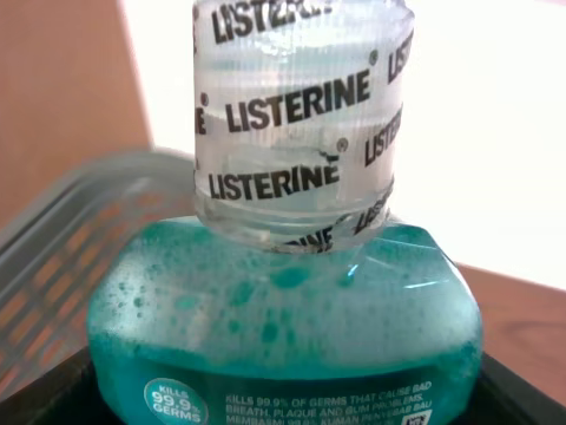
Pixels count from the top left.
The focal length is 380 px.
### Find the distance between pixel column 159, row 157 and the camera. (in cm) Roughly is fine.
It's roughly 33 cm from the lens.

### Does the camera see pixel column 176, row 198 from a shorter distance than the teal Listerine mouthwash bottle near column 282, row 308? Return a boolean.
false

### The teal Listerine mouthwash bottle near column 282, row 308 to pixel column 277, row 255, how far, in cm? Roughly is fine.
It comes to 1 cm.

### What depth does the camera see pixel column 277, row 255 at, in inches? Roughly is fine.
Estimated at 3 in.

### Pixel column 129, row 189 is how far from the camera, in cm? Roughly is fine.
It's about 34 cm away.

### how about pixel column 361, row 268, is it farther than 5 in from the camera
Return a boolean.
false

